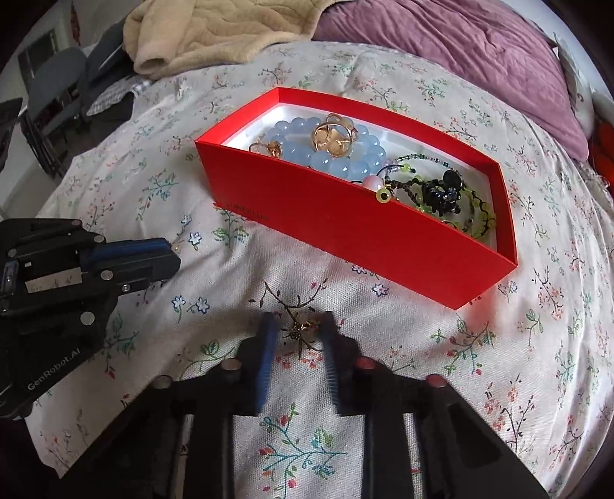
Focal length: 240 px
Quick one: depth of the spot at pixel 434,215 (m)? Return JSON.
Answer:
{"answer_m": 0.109}
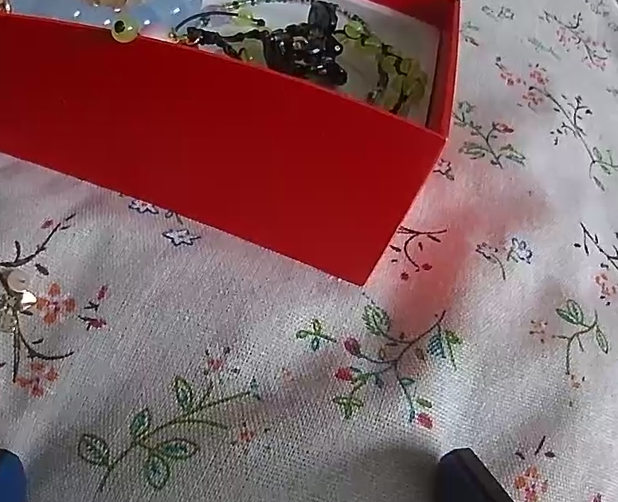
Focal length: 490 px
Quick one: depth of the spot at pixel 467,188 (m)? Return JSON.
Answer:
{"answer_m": 0.176}
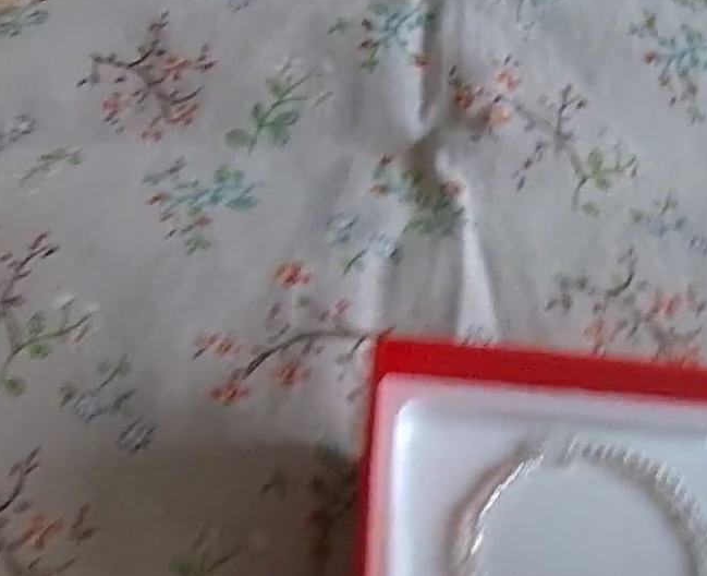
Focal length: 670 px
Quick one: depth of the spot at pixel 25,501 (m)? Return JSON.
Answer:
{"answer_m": 0.209}
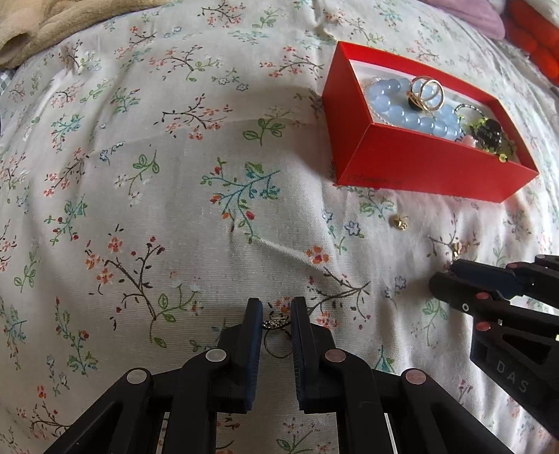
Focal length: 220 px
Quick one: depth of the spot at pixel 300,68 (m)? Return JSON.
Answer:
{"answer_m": 0.191}
